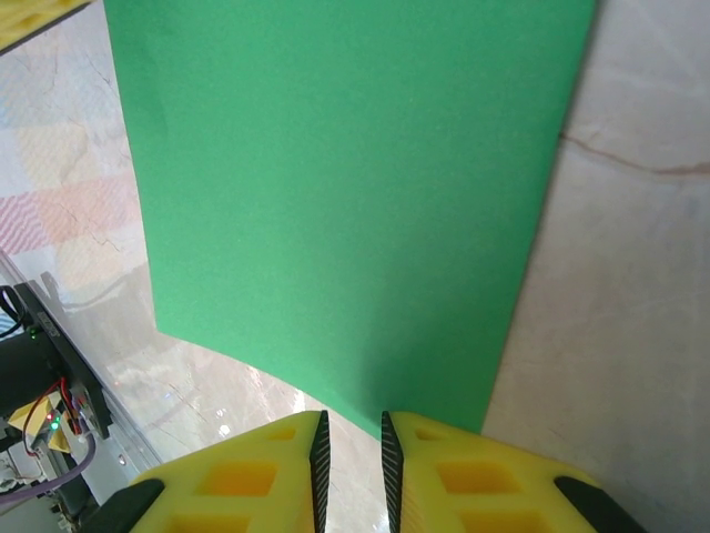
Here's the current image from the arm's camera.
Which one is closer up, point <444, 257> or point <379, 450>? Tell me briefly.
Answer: It looks like point <444, 257> is nearer.
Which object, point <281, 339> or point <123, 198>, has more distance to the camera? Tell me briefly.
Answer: The more distant is point <123, 198>.
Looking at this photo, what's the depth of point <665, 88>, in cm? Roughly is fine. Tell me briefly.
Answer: 4 centimetres.
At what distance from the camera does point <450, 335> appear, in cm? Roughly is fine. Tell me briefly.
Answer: The camera is 7 centimetres from point <450, 335>.
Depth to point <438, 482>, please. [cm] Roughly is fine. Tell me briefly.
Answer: Somewhere near 6 centimetres.
